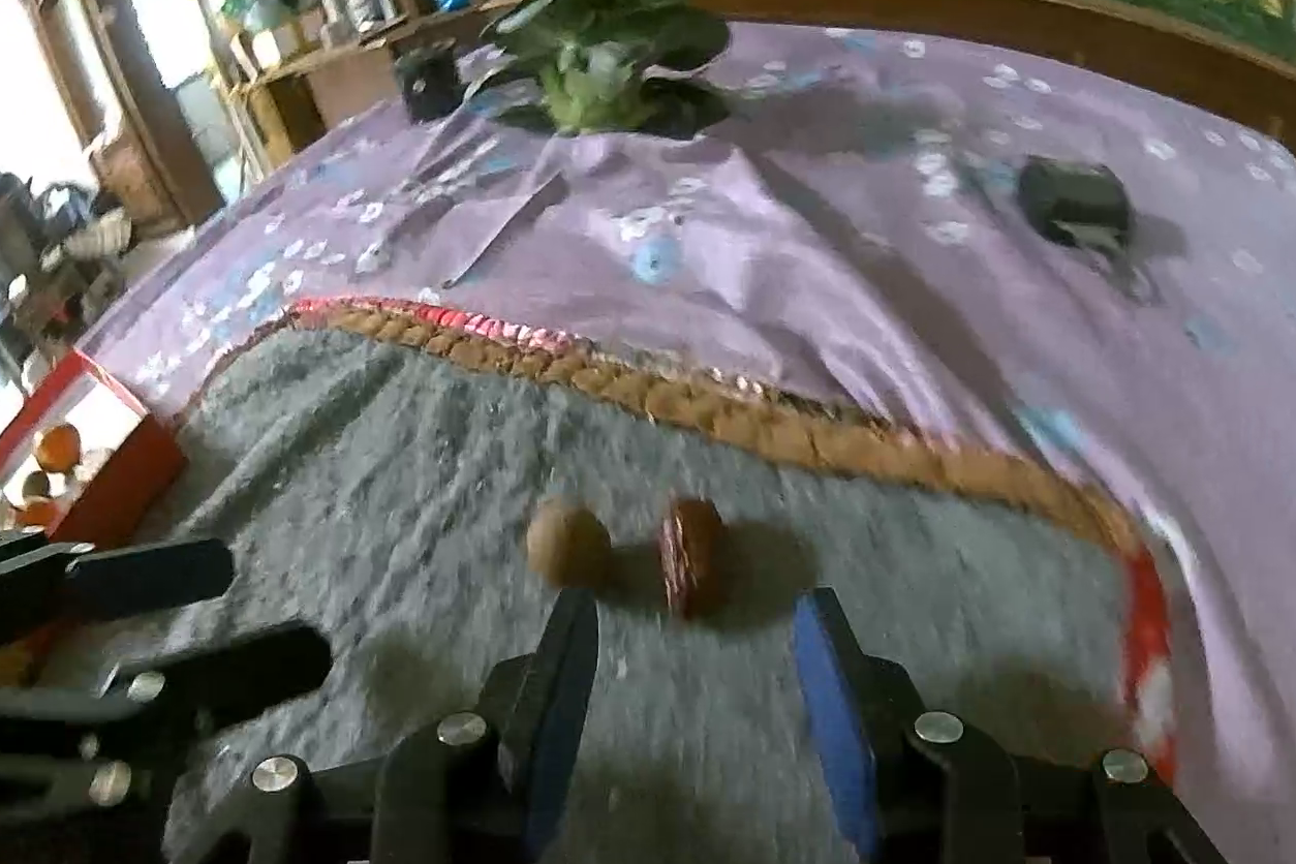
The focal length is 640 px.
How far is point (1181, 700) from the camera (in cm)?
11.0
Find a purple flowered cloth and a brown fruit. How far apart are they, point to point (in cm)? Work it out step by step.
Purple flowered cloth: at (587, 241), depth ≈ 27.8 cm
Brown fruit: at (571, 549), depth ≈ 15.2 cm
Gap across the image ≈ 12.0 cm
Depth gap = 27.8 - 15.2 = 12.6 cm
Straight-line distance = √(gap across the image² + depth gap²) = √(12.0² + 12.6²) = 17.4 cm
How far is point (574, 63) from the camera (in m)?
0.319
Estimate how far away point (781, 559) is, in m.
0.157
